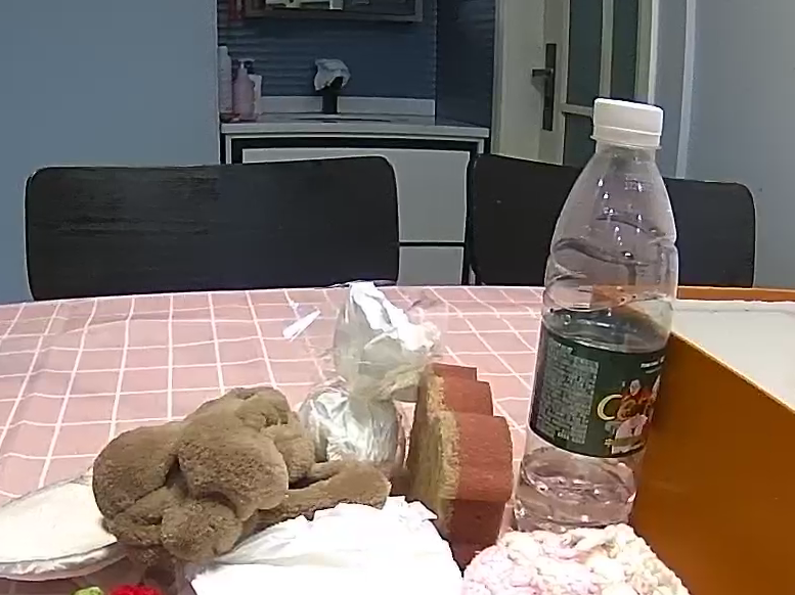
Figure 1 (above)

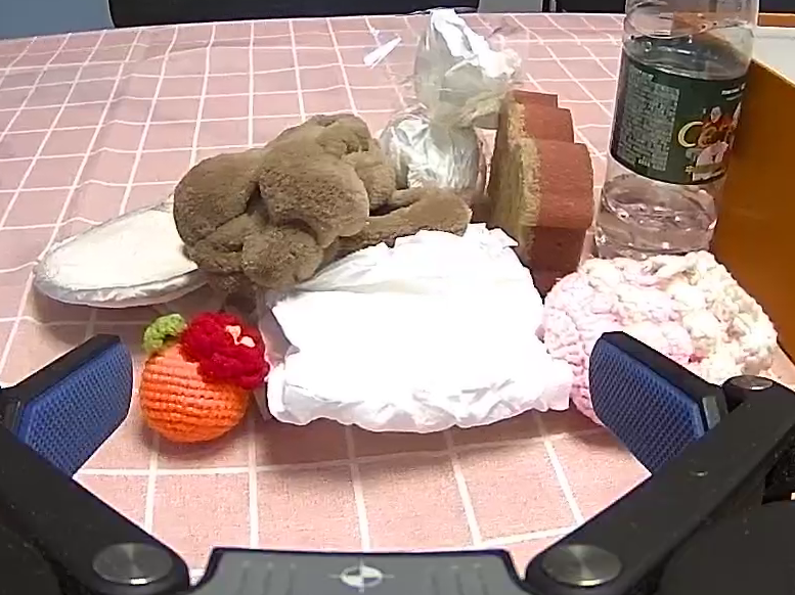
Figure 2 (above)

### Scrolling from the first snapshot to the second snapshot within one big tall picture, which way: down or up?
down

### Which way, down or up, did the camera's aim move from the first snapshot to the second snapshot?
down

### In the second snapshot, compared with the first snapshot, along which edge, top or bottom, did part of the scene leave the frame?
top

